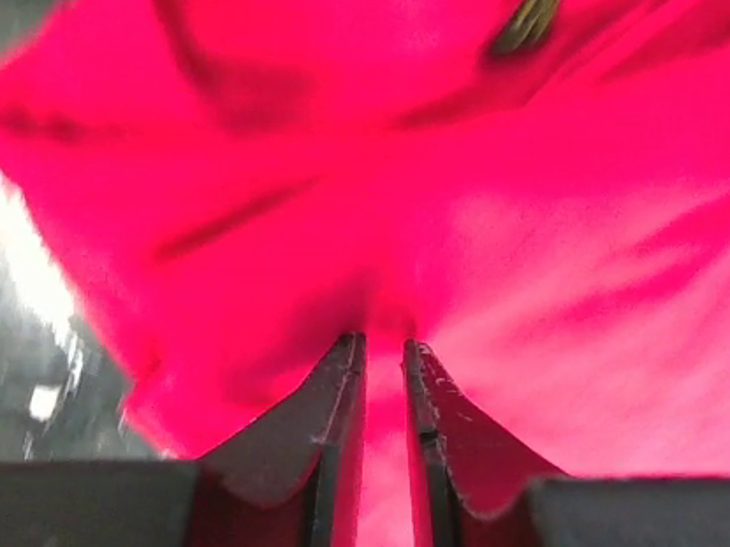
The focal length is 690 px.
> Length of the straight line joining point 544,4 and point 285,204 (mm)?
70
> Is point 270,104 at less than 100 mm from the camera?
No.
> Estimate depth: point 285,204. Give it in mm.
146
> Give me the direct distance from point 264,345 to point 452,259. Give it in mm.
46
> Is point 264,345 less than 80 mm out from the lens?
No.
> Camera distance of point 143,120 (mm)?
141
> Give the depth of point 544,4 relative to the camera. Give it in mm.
146
